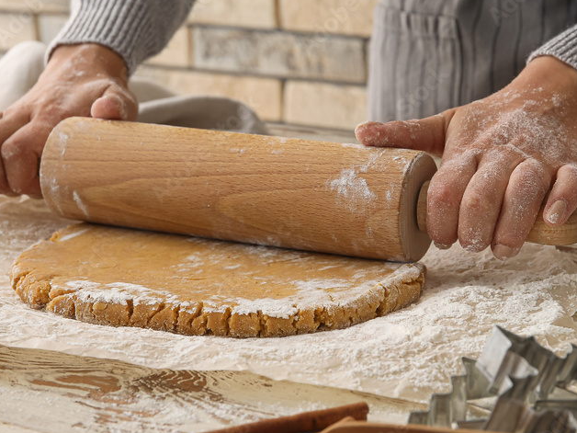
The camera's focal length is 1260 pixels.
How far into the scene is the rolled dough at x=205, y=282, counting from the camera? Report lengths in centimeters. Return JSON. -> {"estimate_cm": 74.0}
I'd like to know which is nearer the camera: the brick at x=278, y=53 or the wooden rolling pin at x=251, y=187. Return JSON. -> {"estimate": "wooden rolling pin"}
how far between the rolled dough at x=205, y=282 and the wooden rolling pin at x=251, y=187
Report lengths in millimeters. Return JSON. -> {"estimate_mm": 69}
